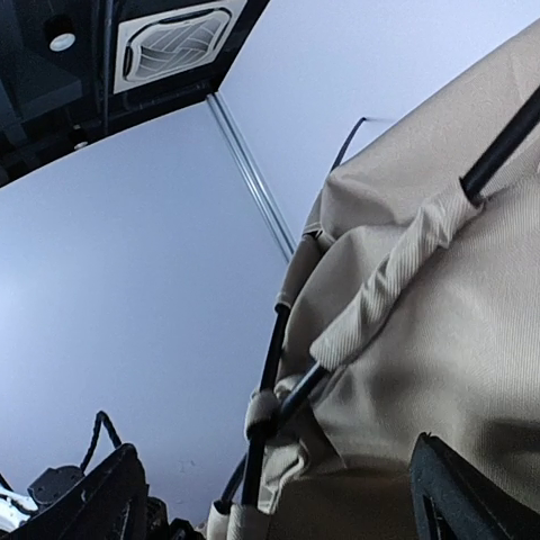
What forward advance puts the fingertips level with the tent fabric @ (x=495, y=385)?
Answer: 1.9 centimetres
To line the hand up with the tent fabric @ (x=495, y=385), how far left or right, and how far up or down?
[A] left by 7.1 centimetres, up by 0.6 centimetres [B] right by 7.1 centimetres, up by 0.6 centimetres
Answer: [B]
